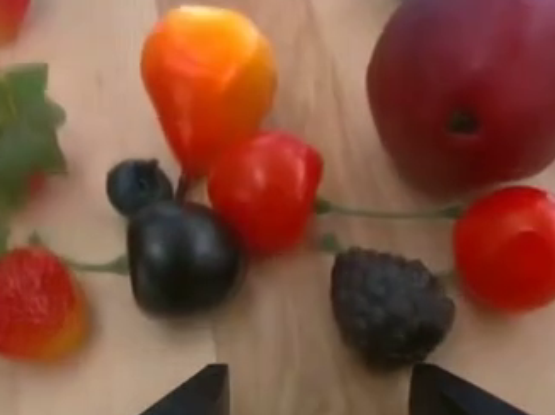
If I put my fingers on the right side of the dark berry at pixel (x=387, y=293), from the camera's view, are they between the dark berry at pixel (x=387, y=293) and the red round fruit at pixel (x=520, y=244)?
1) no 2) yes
2)
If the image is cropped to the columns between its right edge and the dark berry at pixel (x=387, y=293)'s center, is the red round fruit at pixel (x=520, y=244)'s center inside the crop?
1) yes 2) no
1)
